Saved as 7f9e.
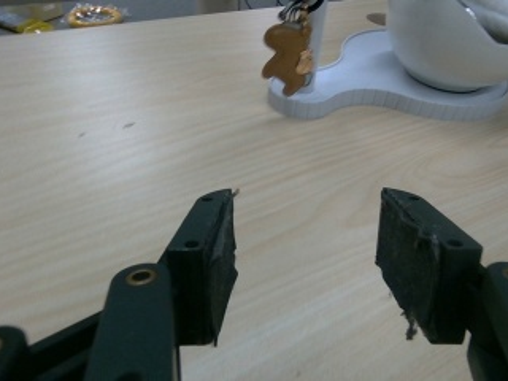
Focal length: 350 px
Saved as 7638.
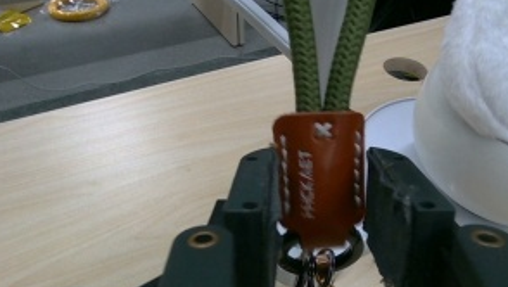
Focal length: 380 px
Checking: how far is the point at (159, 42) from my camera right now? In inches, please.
69.2

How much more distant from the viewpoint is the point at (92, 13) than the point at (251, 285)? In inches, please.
72.0

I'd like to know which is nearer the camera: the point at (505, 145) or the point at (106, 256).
point at (505, 145)

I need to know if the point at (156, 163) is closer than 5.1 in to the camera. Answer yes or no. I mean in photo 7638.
no

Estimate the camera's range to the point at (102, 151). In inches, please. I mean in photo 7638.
12.3

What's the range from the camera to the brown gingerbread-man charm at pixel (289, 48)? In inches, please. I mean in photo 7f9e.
9.9

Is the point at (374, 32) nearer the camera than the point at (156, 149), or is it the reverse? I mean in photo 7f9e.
point at (156, 149)

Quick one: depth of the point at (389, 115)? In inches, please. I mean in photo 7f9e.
11.5

